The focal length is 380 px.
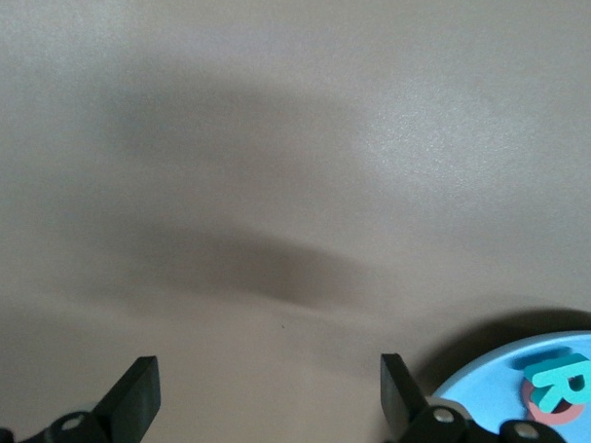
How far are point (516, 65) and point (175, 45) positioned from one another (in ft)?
0.555

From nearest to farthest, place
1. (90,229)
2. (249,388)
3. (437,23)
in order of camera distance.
(437,23) < (90,229) < (249,388)

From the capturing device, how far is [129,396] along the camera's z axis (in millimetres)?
121

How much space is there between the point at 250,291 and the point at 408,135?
0.399ft

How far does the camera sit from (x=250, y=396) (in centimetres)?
23.4

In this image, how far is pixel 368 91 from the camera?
189mm

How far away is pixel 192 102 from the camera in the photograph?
0.637 ft

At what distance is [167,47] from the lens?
7.42 inches

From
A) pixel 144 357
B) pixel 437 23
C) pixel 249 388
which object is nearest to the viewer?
pixel 144 357

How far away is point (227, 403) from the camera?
0.774 feet

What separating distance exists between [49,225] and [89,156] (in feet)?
0.158

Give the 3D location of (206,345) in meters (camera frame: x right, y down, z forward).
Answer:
(-0.054, 0.075, 0.227)

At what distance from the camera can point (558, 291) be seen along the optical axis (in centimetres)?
21.0

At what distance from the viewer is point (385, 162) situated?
7.77 inches

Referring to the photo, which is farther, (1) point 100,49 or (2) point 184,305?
(2) point 184,305

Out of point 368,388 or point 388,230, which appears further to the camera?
point 368,388

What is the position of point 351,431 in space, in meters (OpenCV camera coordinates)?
(0.036, 0.134, 0.237)

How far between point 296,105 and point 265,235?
0.071 meters

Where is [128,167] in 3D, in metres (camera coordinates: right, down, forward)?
(-0.091, -0.029, 0.204)

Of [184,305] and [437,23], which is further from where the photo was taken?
[184,305]

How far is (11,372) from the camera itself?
237mm

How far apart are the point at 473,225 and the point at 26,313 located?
10.48 inches

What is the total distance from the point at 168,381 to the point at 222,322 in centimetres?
5.5
